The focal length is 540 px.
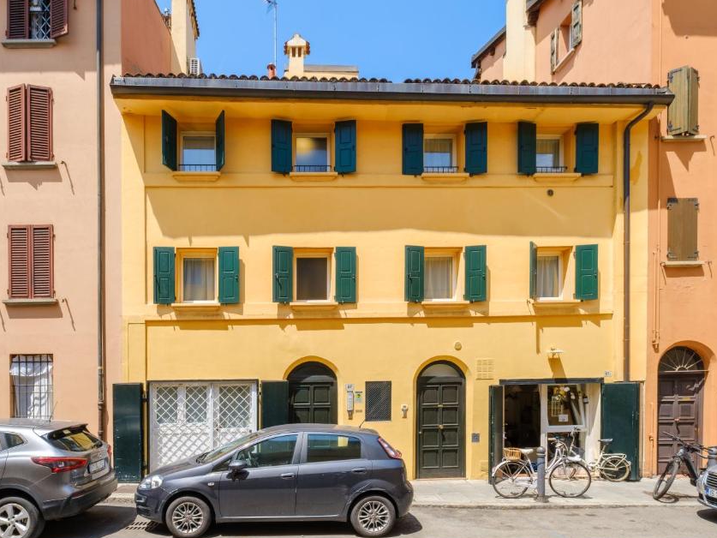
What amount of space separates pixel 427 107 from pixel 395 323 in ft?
14.7

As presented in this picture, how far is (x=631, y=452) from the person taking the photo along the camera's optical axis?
1138 cm

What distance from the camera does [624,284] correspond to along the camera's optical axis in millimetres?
11511

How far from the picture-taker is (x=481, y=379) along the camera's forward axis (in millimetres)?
11413

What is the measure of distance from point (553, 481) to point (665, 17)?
32.8 ft

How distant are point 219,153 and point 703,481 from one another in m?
10.4

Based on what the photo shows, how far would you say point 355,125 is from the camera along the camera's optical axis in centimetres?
1121

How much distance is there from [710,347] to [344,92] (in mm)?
9319

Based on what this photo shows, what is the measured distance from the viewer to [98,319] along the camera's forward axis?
35.2 feet

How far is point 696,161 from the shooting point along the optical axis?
1157 centimetres

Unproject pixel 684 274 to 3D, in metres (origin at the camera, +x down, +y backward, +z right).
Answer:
(0.12, -11.55, 6.91)

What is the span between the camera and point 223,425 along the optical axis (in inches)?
439

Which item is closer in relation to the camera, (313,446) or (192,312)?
(313,446)

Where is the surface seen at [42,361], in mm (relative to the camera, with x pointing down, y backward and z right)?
(1875, -10919, -6444)

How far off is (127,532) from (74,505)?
98 cm

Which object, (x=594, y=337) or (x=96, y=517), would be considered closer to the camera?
(x=96, y=517)

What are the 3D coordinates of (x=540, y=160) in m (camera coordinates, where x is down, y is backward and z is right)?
(-2.44, -12.17, 4.10)

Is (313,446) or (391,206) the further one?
(391,206)

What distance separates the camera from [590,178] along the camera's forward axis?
11704mm

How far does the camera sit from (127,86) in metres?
10.1

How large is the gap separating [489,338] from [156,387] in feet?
22.9
